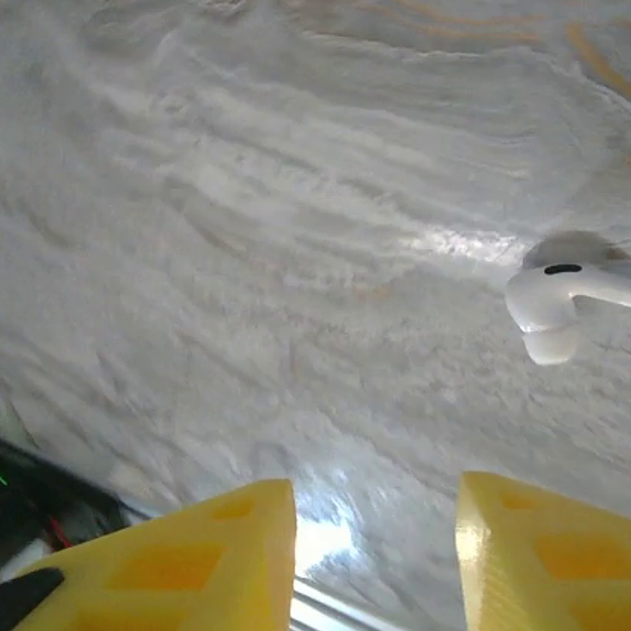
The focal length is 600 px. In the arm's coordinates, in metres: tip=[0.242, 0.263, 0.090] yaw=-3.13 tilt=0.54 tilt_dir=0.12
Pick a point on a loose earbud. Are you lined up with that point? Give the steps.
Loose earbud: at (566, 303)
Where the gripper would land: (528, 291)
Gap right in the picture ~ 0.009 m
Gap up in the picture ~ -0.001 m
Picture right, in the arm's axes = (cos(yaw), sin(yaw)) = (cos(-3.13), sin(-3.13)) = (-1.000, -0.012)
Picture up, in the arm's axes = (-sin(yaw), cos(yaw)) = (0.012, -1.000)
Move = gap right * picture right + gap up * picture up = 0.009 * (-1.000, -0.012) + (-0.001) * (0.012, -1.000) = (-0.009, 0.001) m
New position = tip + move = (0.242, 0.263) + (-0.009, 0.001) = (0.233, 0.264) m
Distance to move = sqrt((-0.009)**2 + 0.001**2) = 0.009 m
Lined up (within 0.02 m)? 0.009 < 0.02, so yes
